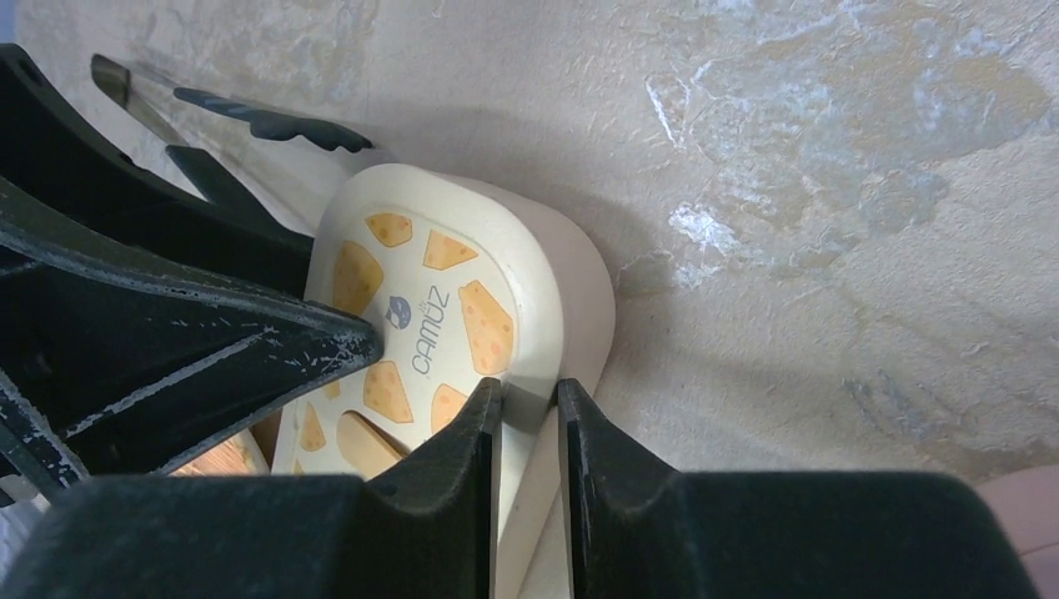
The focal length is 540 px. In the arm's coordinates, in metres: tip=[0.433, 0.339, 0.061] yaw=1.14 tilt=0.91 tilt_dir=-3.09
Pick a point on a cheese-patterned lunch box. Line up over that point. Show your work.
Cheese-patterned lunch box: at (450, 261)
Going straight down, the gripper lands at: (532, 402)
Error right in the picture ≈ -0.025 m
Error up in the picture ≈ 0.039 m
Picture right, in the arm's axes = (cos(yaw), sin(yaw)) = (cos(1.14), sin(1.14)) = (0.418, 0.909)
Picture up, in the arm's axes = (-sin(yaw), cos(yaw)) = (-0.909, 0.418)
Move = error right × picture right + error up × picture up = -0.025 × (0.418, 0.909) + 0.039 × (-0.909, 0.418) = (-0.046, -0.006) m
Goal = tip + move = (0.433, 0.339) + (-0.046, -0.006) = (0.387, 0.333) m
Length of the move = √((-0.046)² + (-0.006)²) = 0.046 m
Lined up before moving (within 0.02 m)? 0.046 ≥ 0.02, so no
